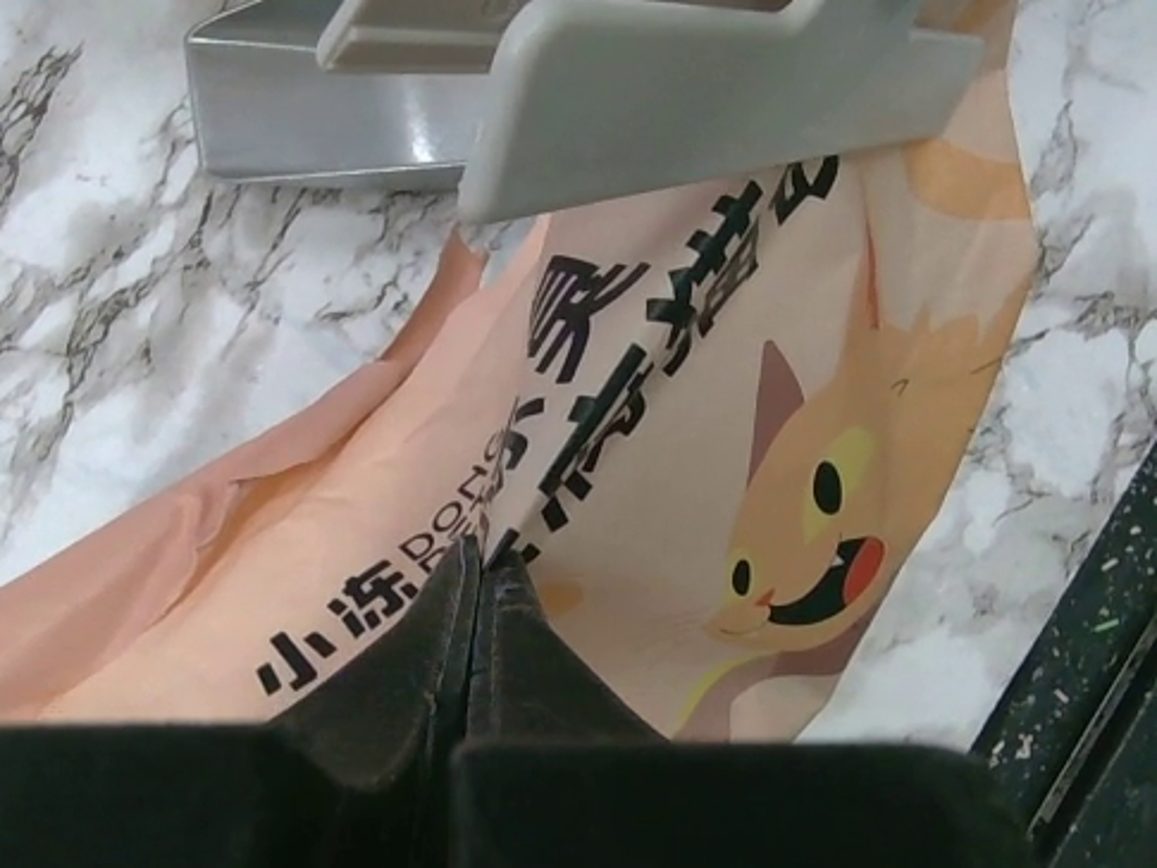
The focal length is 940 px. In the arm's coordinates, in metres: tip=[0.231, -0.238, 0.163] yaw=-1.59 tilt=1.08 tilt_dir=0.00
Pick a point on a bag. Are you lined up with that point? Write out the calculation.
Bag: at (709, 420)
Where the gripper would land if lowered vertically: (518, 610)
Error right in the picture ≈ 0.037 m
Error up in the picture ≈ 0.027 m
Picture right, in the arm's axes = (cos(yaw), sin(yaw)) = (cos(-1.59), sin(-1.59)) = (-0.019, -1.000)
Picture up, in the arm's axes = (-sin(yaw), cos(yaw)) = (1.000, -0.019)
Move = error right · picture right + error up · picture up = 0.037 · (-0.019, -1.000) + 0.027 · (1.000, -0.019) = (0.026, -0.038) m
Goal = tip + move = (0.231, -0.238) + (0.026, -0.038) = (0.257, -0.276) m
Length of the move = √(0.026² + (-0.038)²) = 0.046 m
Lined up (within 0.02 m)? 0.046 ≥ 0.02, so no
